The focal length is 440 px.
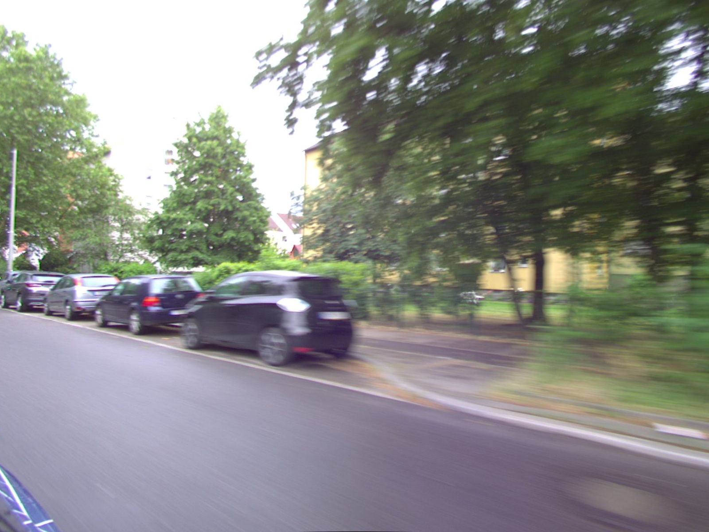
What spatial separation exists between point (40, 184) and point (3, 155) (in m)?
3.42

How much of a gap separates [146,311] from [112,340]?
3.09 feet

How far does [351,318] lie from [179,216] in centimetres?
2585

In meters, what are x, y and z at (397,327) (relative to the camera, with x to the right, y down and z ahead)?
(1.37, 1.88, 13.93)

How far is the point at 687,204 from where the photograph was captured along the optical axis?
8779 millimetres

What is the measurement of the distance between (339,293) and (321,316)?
0.59m

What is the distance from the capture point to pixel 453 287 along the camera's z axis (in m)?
13.4

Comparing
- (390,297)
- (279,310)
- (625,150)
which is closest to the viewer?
(279,310)

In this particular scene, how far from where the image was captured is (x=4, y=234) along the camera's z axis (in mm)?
32855

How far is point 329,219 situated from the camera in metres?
26.1

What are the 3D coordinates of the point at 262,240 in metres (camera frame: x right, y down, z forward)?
(-6.82, -1.88, 32.99)

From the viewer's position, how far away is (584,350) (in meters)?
9.80

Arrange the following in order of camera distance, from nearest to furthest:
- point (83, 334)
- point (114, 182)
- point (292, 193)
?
1. point (83, 334)
2. point (292, 193)
3. point (114, 182)

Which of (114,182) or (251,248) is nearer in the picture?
(251,248)

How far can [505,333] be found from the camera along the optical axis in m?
11.7

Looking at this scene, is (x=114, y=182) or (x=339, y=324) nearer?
(x=339, y=324)

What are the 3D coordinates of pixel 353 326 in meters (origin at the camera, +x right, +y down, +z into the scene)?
(-0.02, 1.00, 7.56)

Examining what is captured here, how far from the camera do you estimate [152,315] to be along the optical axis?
34.4ft

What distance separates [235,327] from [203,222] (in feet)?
85.0

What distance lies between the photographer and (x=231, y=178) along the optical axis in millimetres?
31700

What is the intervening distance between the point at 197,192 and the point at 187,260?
522 cm

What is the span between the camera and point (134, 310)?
36.3 feet
